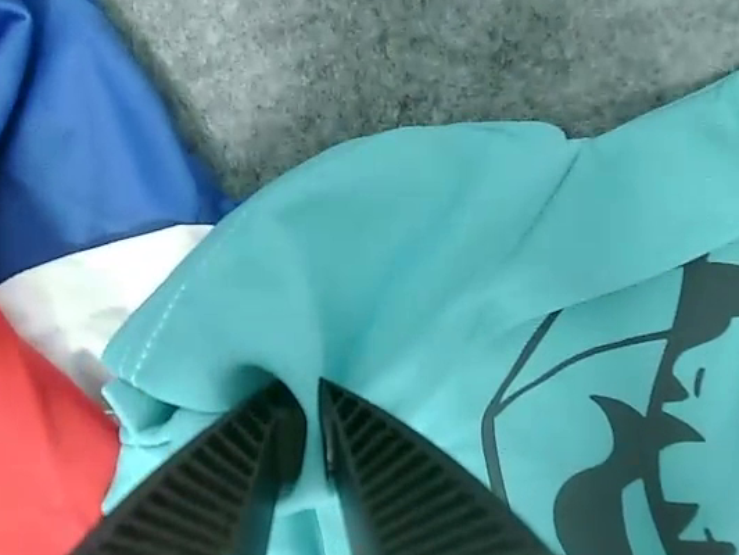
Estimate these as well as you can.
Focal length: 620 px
Compare the depth of the surface at (501, 249) and the surface at (280, 383); which is closer to the camera? the surface at (280, 383)
Quick one: depth of the surface at (497, 228)? Use centimetres. No need to be exact. 16 centimetres
Estimate how far from the lens the surface at (383, 57) is. Use centimetres. No need to be exact. 18 centimetres
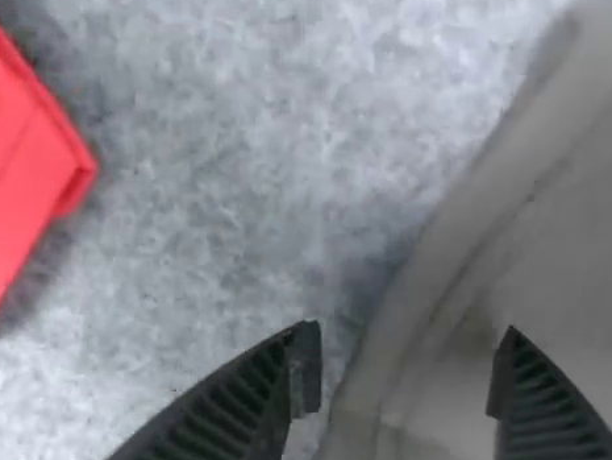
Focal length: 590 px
Compare the depth of the surface at (436, 81) and the surface at (92, 455); which is closer to the camera? the surface at (436, 81)
Quick one: depth of the surface at (158, 429)? Use centimetres. No need to be exact. 10 centimetres
Estimate how far from the lens the surface at (549, 137) is. Use centimetres. No need to be exact. 11 centimetres
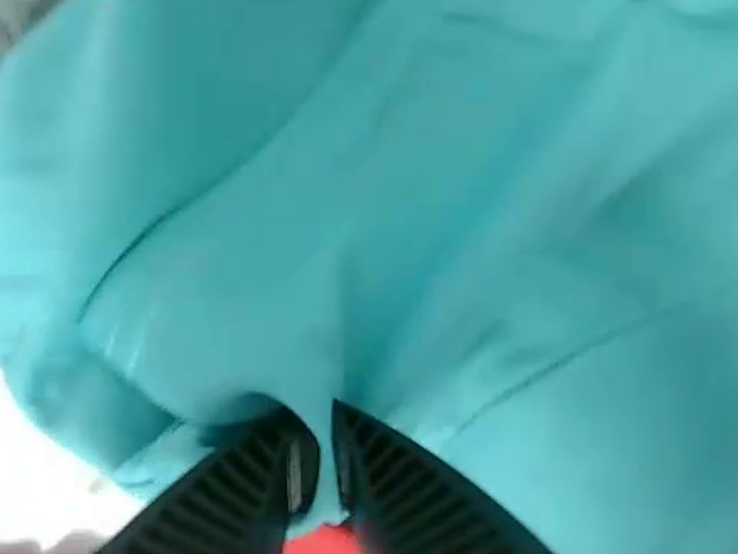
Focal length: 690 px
Quick one: depth of the surface at (358, 376)? Use centimetres. No need to be exact. 15 centimetres
Estimate how far from the lens the surface at (732, 168) is. Use centimetres. No need to be exact. 16 centimetres
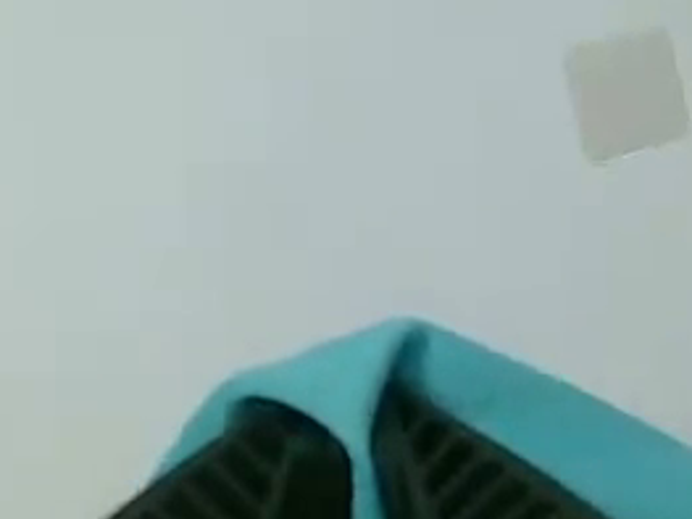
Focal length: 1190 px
Quick one: depth of the surface at (201, 346)? Use centimetres. No need to be exact. 52 centimetres
Estimate how far from the lens the surface at (530, 35) is. Use centimetres. No need to be exact. 53 centimetres
